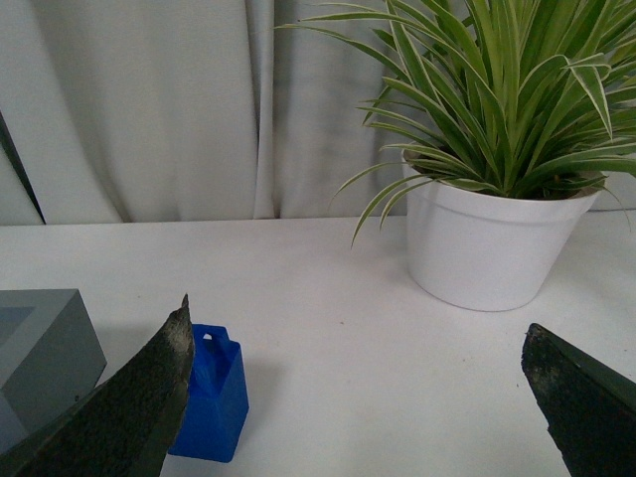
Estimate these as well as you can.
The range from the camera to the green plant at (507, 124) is 0.314 meters.
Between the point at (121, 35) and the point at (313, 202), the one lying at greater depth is the point at (313, 202).
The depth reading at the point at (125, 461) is 0.071 meters.
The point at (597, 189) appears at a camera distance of 0.315 meters.
